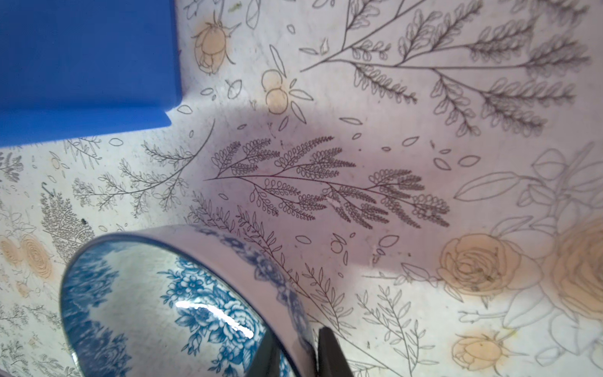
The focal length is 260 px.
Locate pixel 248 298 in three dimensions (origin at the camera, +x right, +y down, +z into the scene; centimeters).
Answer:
(-1.5, 3.0, 7.2)

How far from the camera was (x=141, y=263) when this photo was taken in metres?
0.120

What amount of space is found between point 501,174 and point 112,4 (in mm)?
148

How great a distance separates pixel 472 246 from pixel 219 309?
12.7 cm

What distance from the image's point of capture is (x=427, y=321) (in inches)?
4.56

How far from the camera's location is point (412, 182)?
0.342ft

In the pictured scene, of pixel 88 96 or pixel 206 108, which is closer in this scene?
pixel 88 96

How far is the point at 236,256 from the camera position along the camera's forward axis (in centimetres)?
8.2

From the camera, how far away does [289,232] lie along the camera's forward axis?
128 millimetres

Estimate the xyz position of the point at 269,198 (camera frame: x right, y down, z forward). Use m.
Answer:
(-0.016, 0.005, 0.128)

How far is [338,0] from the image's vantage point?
3.84 inches

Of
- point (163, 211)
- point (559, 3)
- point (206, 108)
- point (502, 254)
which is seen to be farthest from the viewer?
point (163, 211)

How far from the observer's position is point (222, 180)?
13.4cm

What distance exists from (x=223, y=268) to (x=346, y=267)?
0.067 metres

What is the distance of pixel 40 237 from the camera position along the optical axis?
0.676 feet

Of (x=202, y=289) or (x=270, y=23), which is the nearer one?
(x=270, y=23)

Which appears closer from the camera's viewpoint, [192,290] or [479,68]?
[479,68]

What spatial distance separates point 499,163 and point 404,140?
0.109 feet

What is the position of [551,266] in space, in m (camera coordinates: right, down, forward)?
(0.093, 0.027, 0.096)

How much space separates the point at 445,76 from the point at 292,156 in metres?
0.065

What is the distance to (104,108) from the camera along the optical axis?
0.300ft

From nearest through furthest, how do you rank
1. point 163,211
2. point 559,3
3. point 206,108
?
1. point 559,3
2. point 206,108
3. point 163,211
